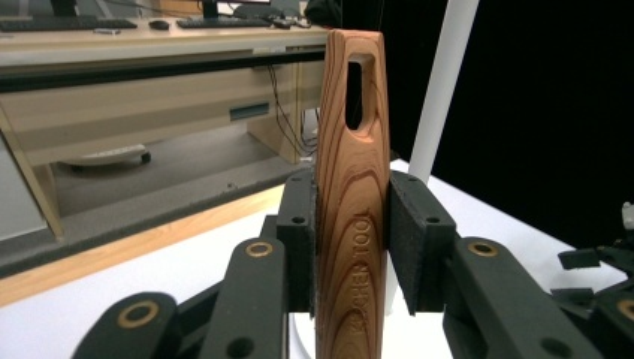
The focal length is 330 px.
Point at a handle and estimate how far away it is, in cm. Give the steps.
Location: (352, 186)
Edge pixels: (317, 194), (386, 194)
Apparent span = 386 - 317 = 69 px
Real span ≈ 2.0 cm
Depth = focal length * real span / apparent span = 330 * 2.0 / 69 = 9.6 cm
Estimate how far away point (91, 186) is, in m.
1.671
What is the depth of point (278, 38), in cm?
151.9
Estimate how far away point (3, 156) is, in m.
1.128
